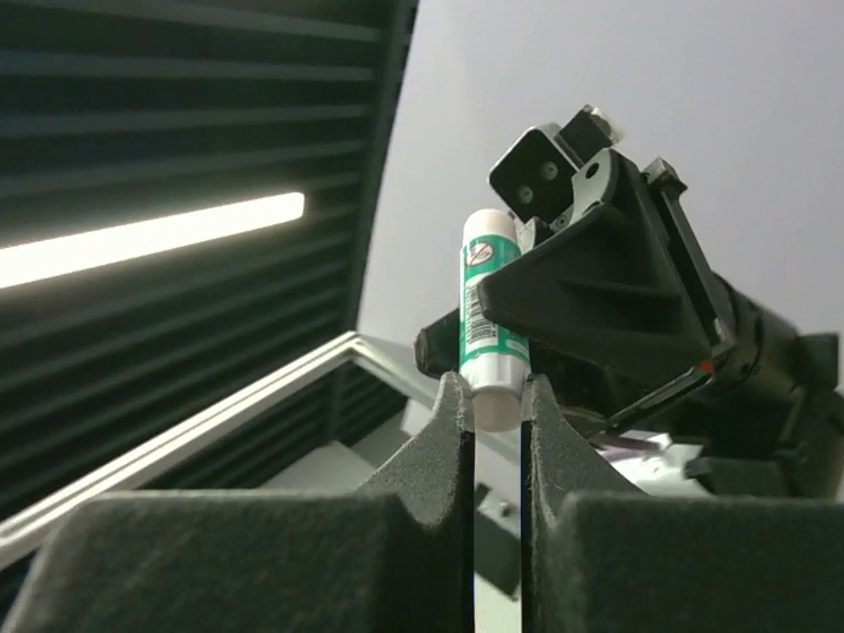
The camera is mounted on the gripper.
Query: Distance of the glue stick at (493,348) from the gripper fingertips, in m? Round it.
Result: Approximately 0.02 m.
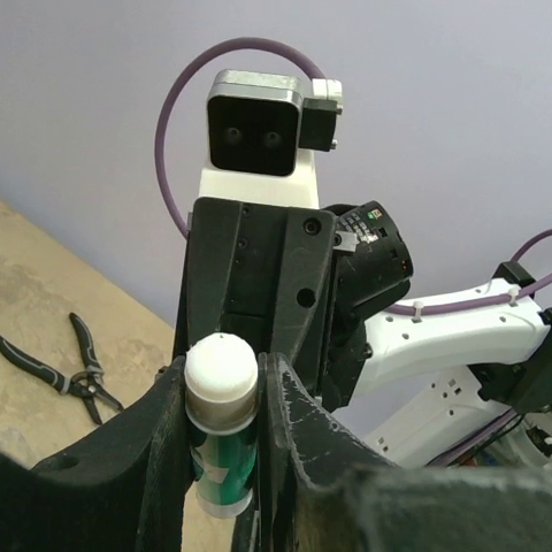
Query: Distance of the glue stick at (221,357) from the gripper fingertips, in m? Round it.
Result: Approximately 0.03 m.
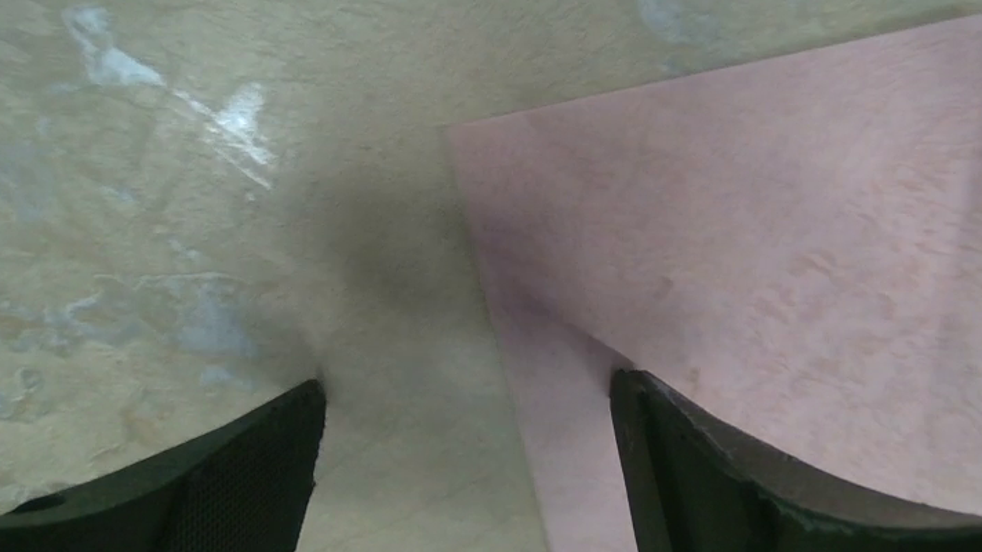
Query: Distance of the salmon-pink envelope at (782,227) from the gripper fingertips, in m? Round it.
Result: Approximately 0.08 m.
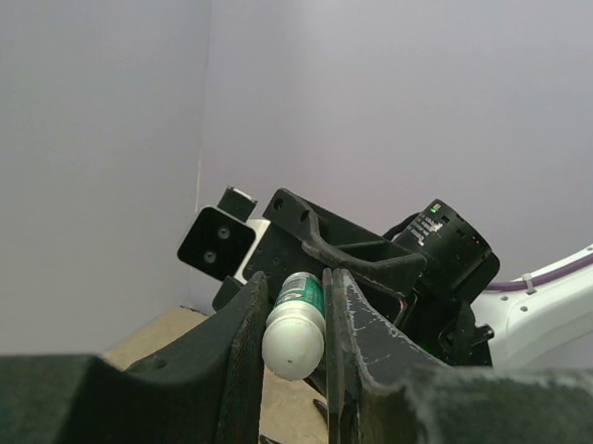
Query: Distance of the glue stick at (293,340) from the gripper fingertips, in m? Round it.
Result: Approximately 0.04 m.
